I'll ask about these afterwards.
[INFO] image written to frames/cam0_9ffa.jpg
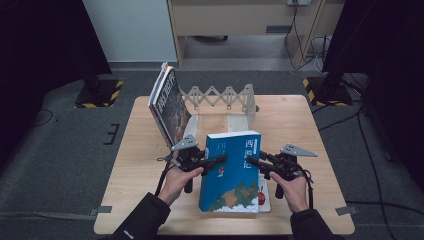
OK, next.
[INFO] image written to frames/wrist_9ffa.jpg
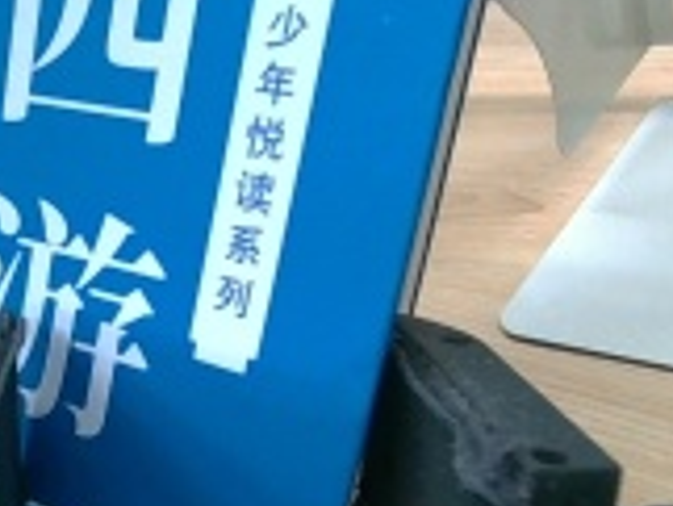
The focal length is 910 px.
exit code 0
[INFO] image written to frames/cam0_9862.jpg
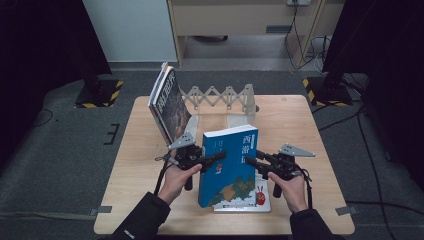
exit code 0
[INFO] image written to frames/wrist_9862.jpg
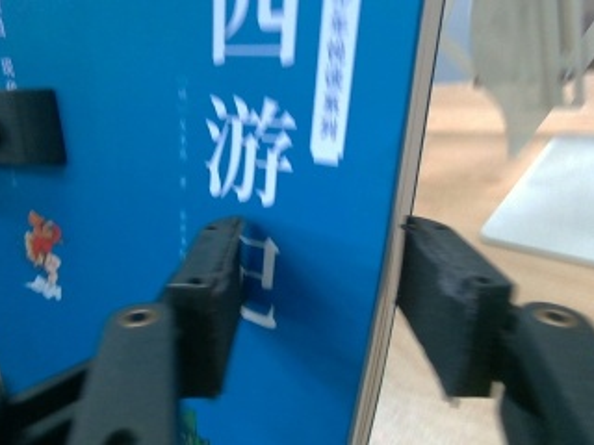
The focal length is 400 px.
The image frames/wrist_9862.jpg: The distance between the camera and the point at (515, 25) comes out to 26cm.
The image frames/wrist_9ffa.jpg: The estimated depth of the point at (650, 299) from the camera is 29cm.
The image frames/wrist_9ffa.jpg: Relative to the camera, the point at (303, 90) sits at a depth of 8cm.
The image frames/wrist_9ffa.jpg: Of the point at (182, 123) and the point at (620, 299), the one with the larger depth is the point at (620, 299).
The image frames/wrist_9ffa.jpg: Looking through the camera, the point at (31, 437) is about 9cm away.
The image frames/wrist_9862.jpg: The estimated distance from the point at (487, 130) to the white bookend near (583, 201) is 14cm.
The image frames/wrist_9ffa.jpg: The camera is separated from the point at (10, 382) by 8cm.
